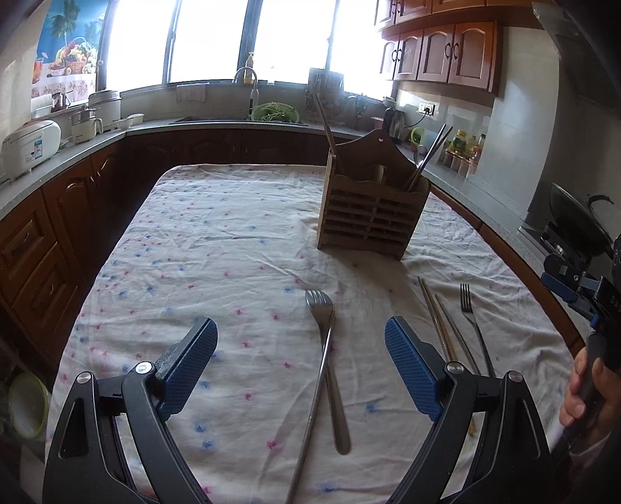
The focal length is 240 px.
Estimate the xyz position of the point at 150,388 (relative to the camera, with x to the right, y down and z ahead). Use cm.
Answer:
(-4.9, 4.4, 5.9)

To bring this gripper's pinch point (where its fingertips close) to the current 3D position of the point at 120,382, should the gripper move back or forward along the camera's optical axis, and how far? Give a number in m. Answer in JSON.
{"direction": "back", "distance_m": 0.074}

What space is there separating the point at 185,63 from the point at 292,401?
2233mm

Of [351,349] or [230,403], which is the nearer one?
[230,403]

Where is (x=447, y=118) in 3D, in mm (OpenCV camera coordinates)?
(995, -911, 1176)

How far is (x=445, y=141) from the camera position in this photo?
111.4 cm

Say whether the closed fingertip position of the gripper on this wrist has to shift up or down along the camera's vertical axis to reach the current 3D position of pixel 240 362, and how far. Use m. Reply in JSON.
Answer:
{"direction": "down", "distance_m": 0.063}

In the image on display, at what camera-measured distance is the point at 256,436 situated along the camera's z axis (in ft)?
0.474

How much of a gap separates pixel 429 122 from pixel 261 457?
1.936 metres

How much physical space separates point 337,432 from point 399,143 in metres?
1.568

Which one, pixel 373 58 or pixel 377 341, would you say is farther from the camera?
pixel 373 58

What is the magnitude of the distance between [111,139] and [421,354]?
1428 millimetres

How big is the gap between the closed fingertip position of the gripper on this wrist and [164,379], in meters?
0.081

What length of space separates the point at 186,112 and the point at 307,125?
3.103ft

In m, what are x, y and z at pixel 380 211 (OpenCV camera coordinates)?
(0.116, -0.060, 0.322)

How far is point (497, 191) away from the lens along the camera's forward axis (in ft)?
2.386

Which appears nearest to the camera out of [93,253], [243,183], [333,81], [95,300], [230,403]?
[230,403]

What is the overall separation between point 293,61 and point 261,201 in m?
1.752

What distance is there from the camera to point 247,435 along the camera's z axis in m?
0.144

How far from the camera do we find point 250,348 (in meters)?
0.211

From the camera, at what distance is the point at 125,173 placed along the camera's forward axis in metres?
1.076

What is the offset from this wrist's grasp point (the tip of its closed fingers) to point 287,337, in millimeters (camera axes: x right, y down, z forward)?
(-10, 48, 97)

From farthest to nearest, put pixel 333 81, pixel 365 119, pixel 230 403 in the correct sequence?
1. pixel 365 119
2. pixel 333 81
3. pixel 230 403

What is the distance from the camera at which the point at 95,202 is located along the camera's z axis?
0.824 meters

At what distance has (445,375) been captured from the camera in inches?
2.51

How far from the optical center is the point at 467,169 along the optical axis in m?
0.910
